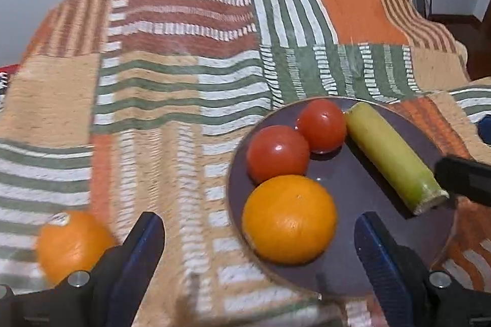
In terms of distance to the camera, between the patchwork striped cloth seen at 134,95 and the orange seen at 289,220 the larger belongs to the patchwork striped cloth.
